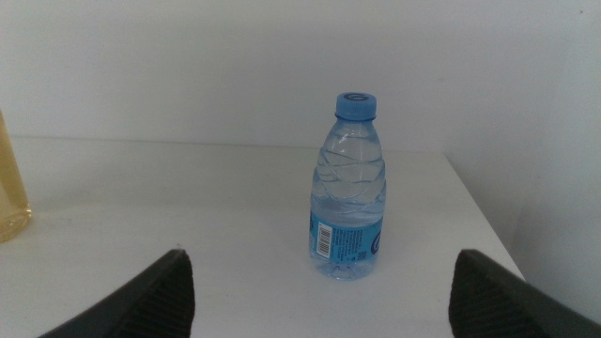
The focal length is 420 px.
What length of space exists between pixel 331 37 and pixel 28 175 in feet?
1.410

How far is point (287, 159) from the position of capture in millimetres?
611

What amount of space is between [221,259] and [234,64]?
295 millimetres

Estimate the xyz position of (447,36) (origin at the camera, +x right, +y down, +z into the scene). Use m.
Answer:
(0.200, -0.177, 0.559)

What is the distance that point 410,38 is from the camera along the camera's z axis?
56.2 cm

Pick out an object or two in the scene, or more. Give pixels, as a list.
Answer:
- water bottle (349, 197)

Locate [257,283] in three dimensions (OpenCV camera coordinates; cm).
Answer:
(-3.2, 9.8, 37.4)

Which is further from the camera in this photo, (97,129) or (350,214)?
(97,129)

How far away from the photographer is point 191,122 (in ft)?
2.060

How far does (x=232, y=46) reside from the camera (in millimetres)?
573

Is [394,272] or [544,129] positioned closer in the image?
[394,272]

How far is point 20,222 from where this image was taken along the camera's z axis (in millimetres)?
433

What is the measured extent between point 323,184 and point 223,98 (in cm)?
30.3

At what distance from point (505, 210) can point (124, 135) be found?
603 millimetres

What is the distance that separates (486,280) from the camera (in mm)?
98

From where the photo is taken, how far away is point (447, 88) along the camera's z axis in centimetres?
59.1

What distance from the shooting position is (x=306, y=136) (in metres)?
0.633

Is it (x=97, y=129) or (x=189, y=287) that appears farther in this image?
(x=97, y=129)
